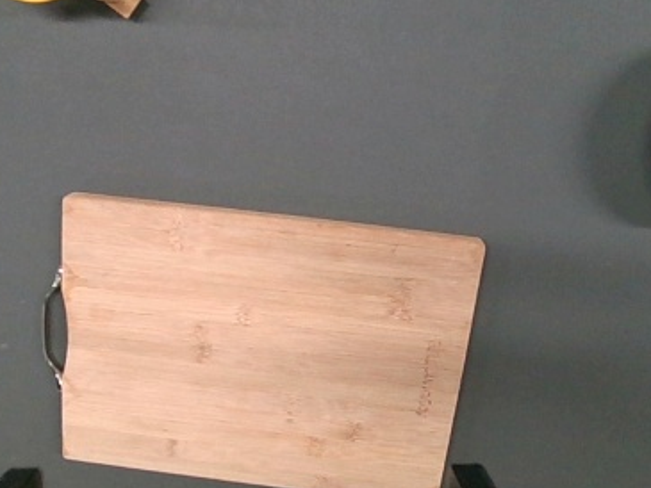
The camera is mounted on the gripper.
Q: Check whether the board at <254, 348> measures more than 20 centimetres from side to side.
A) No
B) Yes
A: B) Yes
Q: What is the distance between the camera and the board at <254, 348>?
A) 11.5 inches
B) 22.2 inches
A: B) 22.2 inches
